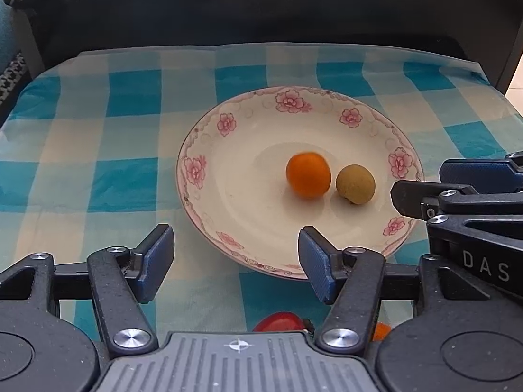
farther from viewpoint the red fruit at column 280, row 322 vs the small tan-green fruit at column 354, row 183:
small tan-green fruit
required jaw opening for the small tan-green fruit at column 354, row 183 (metres):
0.031
